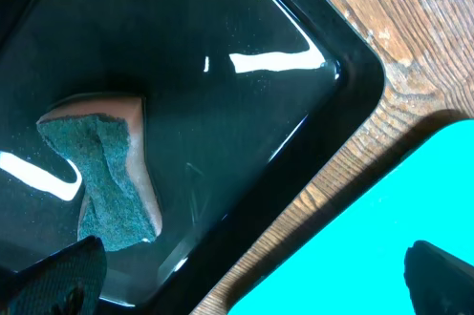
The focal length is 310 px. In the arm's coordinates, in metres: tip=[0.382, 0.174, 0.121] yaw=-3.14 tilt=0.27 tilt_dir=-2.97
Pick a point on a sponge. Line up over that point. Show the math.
Sponge: at (90, 129)
Going straight down, the gripper lands at: (205, 121)
Gap right in the picture ≈ -0.063 m
Gap up in the picture ≈ 0.010 m (measured in the arm's xy plane; from this camera angle, the point appears below the landing spot)
Picture right, in the arm's axes = (cos(yaw), sin(yaw)) = (cos(-3.14), sin(-3.14)) = (-1.000, -0.002)
Picture up, in the arm's axes = (-sin(yaw), cos(yaw)) = (0.002, -1.000)
Move = gap right * picture right + gap up * picture up = -0.063 * (-1.000, -0.002) + 0.010 * (0.002, -1.000) = (0.063, -0.010) m
Goal = tip + move = (0.382, 0.174) + (0.063, -0.010) = (0.445, 0.164) m
Distance to move = sqrt(0.063^2 + (-0.010)^2) = 0.064 m
Lined up before moving (within 0.02 m)? 0.064 >= 0.02, so no
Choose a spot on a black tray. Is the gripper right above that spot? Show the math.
Black tray: at (333, 92)
Going straight down, the gripper lands at: (205, 121)
Gap right in the picture ≈ 0.089 m
Gap up in the picture ≈ 0.016 m
Picture right, in the arm's axes = (cos(yaw), sin(yaw)) = (cos(-3.14), sin(-3.14)) = (-1.000, -0.002)
Picture up, in the arm's axes = (-sin(yaw), cos(yaw)) = (0.002, -1.000)
Move = gap right * picture right + gap up * picture up = 0.089 * (-1.000, -0.002) + 0.016 * (0.002, -1.000) = (-0.089, -0.016) m
Goal = tip + move = (0.382, 0.174) + (-0.089, -0.016) = (0.293, 0.158) m
Distance to move = sqrt((-0.089)^2 + (-0.016)^2) = 0.090 m
Lined up (within 0.02 m)? 0.090 >= 0.02, so no
